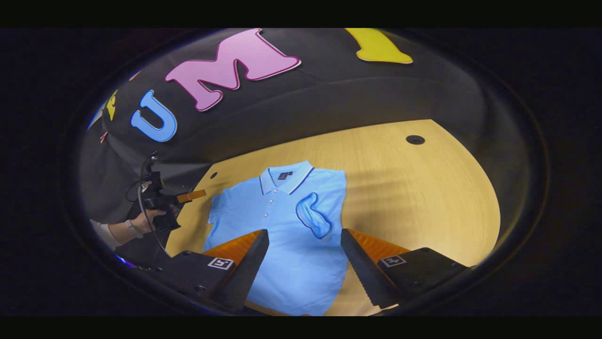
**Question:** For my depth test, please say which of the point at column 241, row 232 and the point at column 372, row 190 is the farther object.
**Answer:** The point at column 241, row 232.

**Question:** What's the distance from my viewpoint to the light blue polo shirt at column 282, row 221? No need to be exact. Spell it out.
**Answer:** Thirty-four centimetres.

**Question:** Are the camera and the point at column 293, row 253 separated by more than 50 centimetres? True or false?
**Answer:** False.

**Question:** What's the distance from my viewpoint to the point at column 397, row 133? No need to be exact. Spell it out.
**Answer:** Forty centimetres.

